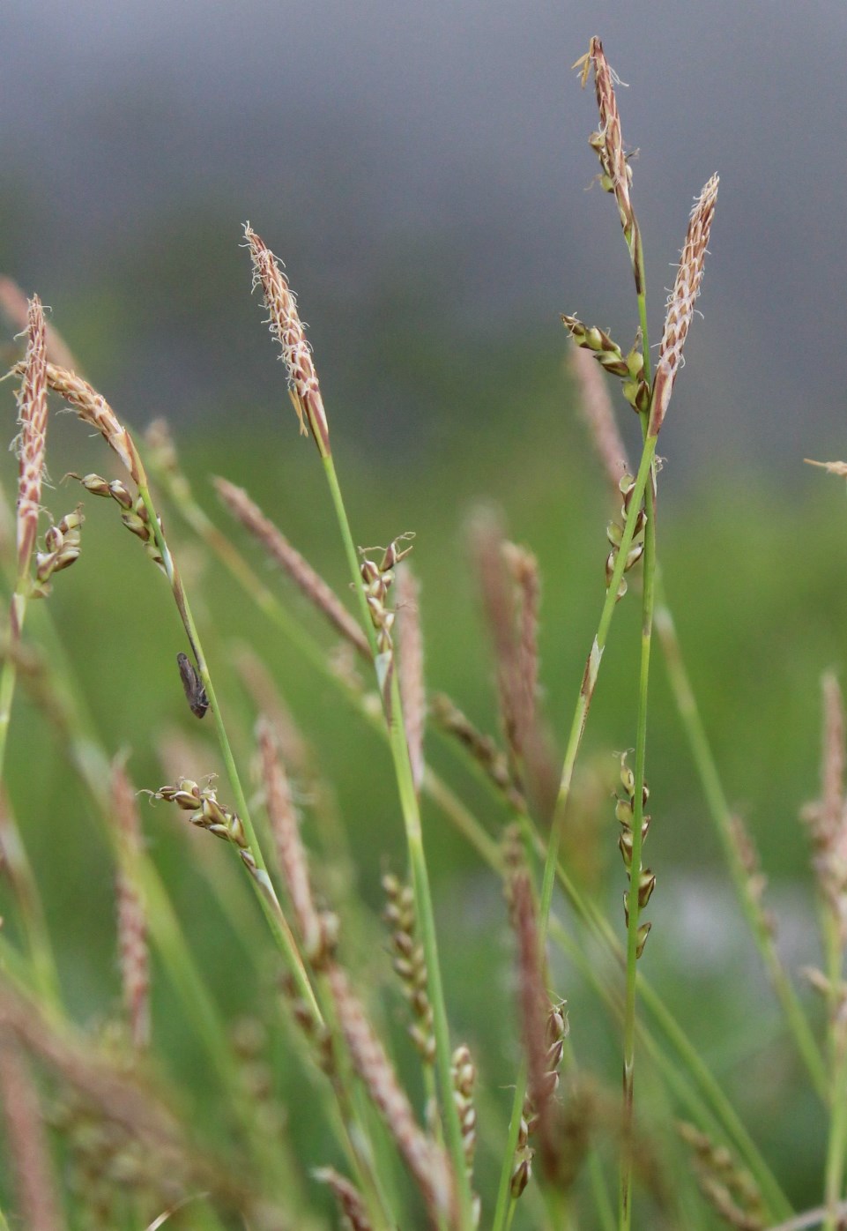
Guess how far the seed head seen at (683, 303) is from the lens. Approx. 113 mm
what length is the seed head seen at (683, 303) Approx. 17 mm
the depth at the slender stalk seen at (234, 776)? Approx. 118 mm
